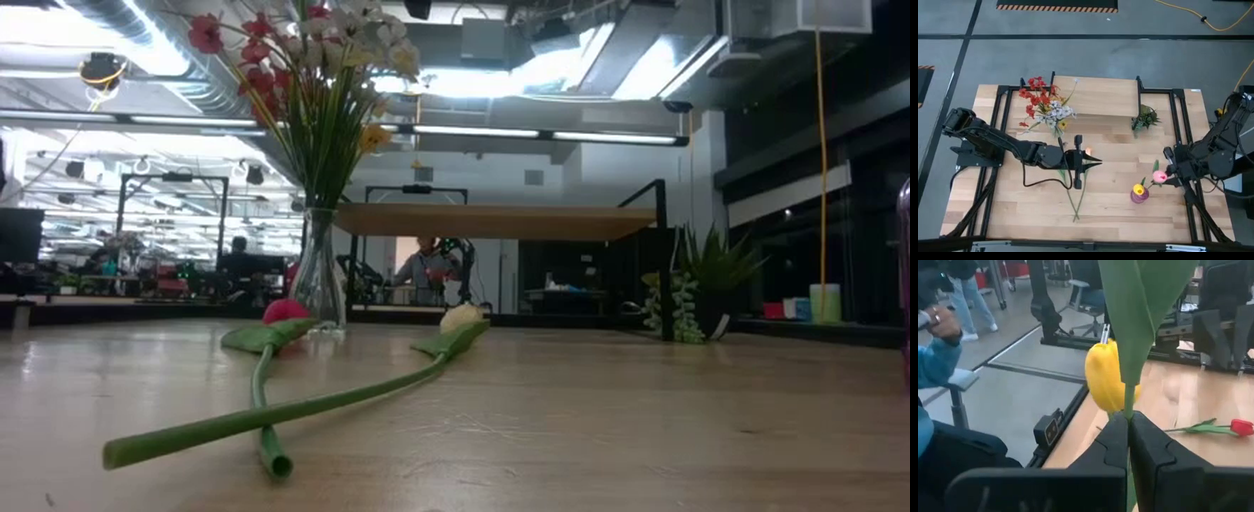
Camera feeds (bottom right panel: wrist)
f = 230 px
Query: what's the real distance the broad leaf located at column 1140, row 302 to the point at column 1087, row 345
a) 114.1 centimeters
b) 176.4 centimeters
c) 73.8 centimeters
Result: c
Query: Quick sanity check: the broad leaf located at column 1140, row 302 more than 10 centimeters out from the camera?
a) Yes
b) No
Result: b
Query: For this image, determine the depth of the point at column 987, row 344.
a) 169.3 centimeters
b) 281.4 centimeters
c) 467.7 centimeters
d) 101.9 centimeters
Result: b
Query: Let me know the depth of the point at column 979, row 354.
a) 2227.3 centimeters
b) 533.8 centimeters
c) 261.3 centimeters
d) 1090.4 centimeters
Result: c
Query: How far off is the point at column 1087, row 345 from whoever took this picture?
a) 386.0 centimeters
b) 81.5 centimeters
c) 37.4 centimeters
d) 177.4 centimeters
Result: b
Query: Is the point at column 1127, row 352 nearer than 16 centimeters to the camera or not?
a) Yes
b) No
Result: a
